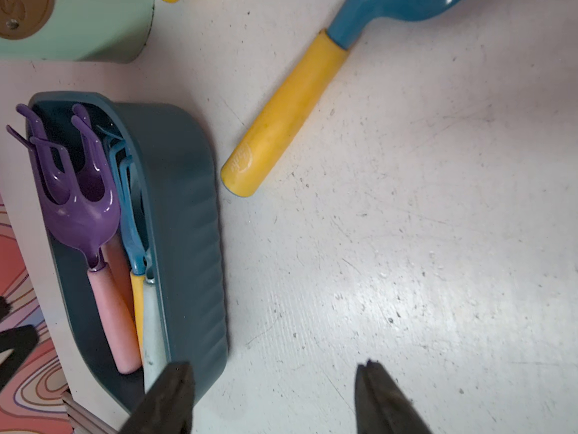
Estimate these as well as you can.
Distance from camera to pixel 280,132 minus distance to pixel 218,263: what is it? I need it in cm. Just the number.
-7.2
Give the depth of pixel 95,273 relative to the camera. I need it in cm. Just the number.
28.6
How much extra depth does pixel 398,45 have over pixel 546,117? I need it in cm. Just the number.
2.1
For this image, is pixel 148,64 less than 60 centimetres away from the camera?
Yes
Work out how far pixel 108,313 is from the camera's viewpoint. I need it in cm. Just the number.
30.2
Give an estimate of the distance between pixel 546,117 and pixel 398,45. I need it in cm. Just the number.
6.5
